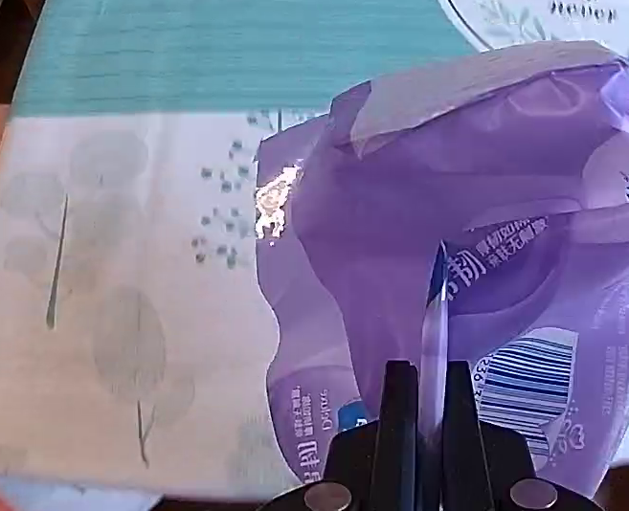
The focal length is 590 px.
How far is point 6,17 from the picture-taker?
116.1 centimetres

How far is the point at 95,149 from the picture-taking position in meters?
0.296

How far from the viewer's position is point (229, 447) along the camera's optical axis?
246 mm

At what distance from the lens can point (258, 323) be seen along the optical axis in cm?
26.5

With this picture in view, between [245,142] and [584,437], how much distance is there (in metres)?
0.228

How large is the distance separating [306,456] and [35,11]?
1.317 meters

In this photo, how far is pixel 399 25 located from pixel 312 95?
0.242ft

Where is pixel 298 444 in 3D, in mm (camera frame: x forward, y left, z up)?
(131, 5, -44)

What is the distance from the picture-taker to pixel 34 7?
111.0 centimetres

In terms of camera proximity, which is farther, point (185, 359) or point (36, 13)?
point (36, 13)

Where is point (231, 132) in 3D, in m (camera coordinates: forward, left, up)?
(0.300, 0.044, 0.063)

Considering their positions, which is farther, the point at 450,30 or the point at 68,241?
the point at 450,30

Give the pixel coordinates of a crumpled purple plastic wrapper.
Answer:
(482,233)

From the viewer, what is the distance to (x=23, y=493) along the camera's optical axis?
26.3cm

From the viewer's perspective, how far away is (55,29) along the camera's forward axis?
32.7 cm

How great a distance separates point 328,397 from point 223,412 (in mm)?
140

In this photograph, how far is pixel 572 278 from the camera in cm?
10.6

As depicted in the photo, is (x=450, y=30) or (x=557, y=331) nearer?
(x=557, y=331)
